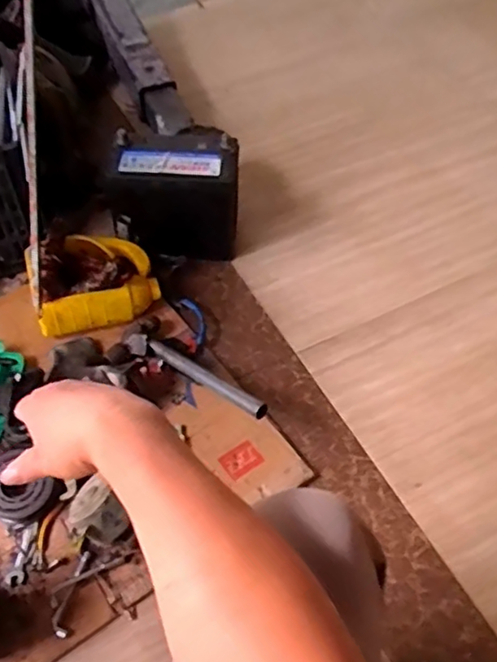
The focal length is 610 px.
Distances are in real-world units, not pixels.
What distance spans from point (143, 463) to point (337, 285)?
90.1 cm

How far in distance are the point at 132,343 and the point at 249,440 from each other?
270mm

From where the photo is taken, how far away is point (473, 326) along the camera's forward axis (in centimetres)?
117.1

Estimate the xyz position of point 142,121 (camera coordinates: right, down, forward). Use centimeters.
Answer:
(-25.5, -49.6, 149.0)

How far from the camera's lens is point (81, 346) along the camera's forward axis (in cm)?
107.3

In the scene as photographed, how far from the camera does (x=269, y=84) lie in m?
1.707

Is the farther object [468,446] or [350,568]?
[468,446]

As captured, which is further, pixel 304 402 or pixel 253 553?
pixel 304 402

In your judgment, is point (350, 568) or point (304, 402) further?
point (304, 402)

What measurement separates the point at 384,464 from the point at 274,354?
272mm

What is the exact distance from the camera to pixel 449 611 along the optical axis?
87.2cm

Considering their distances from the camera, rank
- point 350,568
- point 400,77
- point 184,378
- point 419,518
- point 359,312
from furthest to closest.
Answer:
point 400,77 → point 359,312 → point 184,378 → point 419,518 → point 350,568

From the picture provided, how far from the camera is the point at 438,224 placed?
135.7 cm

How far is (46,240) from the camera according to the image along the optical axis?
3.647 feet

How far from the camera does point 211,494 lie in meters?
0.373

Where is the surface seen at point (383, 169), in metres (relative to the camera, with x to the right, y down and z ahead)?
(0.314, -0.375, 1.498)

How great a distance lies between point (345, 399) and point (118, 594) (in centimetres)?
49.8

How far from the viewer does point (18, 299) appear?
114.8cm

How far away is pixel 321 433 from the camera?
1026mm

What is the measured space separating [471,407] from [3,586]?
80.7 cm

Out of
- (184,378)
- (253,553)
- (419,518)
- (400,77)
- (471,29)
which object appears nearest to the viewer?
(253,553)

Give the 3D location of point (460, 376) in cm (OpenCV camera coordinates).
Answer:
(37.2, 8.4, 110.2)

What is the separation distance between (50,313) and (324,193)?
0.714 metres
